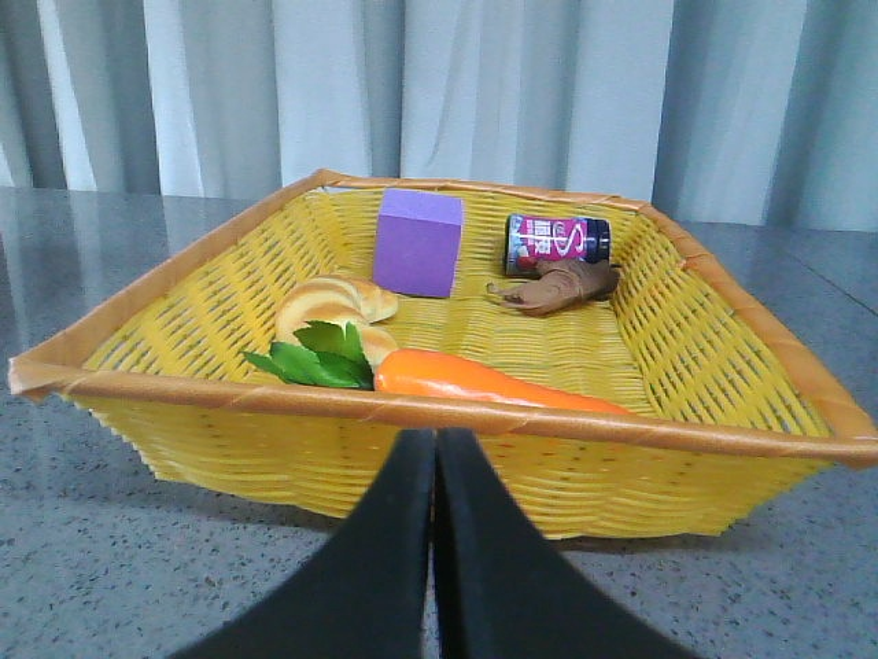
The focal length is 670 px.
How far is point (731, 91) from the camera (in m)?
0.69
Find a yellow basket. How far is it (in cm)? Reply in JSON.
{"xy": [742, 415], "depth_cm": 28.7}
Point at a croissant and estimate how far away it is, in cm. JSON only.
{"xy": [334, 298], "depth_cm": 37.5}
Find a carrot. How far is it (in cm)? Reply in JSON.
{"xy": [413, 371], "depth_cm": 30.4}
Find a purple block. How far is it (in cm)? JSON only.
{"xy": [419, 223], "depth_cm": 46.4}
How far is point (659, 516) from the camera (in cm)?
25.9
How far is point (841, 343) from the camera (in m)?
0.47
